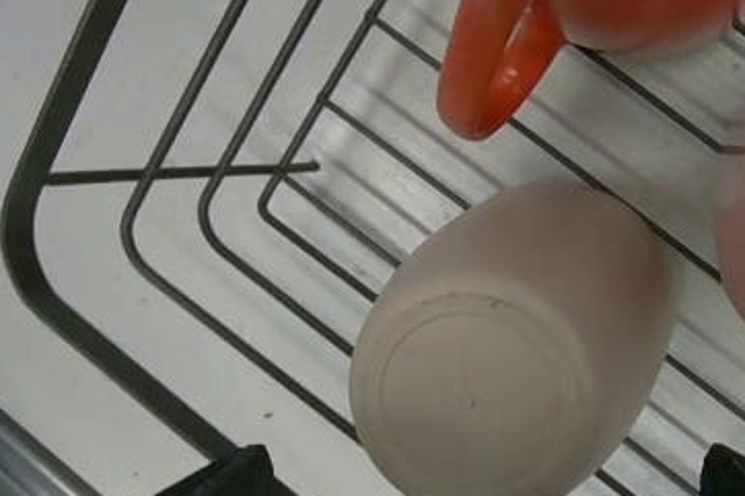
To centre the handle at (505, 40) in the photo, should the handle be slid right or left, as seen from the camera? left
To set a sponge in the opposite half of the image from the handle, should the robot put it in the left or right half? left
